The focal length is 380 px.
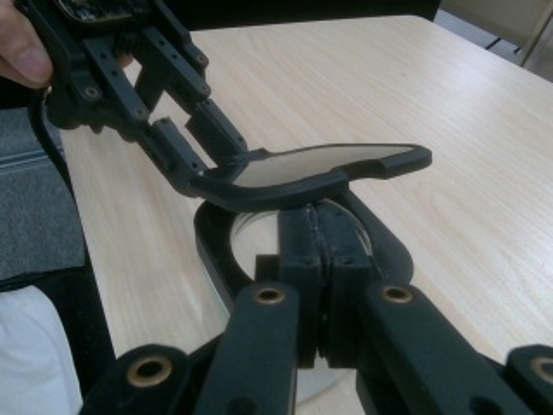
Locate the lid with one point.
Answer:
(315, 163)

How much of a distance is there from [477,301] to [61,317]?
29.7 cm

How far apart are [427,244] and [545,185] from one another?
158mm

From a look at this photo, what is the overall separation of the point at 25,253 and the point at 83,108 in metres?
0.985

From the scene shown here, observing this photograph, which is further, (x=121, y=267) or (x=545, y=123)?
(x=545, y=123)

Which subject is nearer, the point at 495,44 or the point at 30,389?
the point at 30,389

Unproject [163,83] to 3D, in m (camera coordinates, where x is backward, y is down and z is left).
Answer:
(-0.219, -0.073, 0.066)

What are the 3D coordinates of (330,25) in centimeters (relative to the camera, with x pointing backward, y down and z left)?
(-56.6, -27.6, -8.3)

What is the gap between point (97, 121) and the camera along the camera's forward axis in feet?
0.592

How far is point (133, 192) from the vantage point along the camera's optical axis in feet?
0.900

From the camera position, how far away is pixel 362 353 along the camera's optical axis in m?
0.075

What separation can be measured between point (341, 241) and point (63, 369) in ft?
0.873

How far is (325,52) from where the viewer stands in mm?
489

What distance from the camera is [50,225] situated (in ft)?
3.394

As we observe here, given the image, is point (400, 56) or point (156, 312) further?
point (400, 56)

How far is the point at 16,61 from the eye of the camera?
17.0 centimetres

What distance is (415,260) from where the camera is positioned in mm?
258

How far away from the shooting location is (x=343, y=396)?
0.622 ft
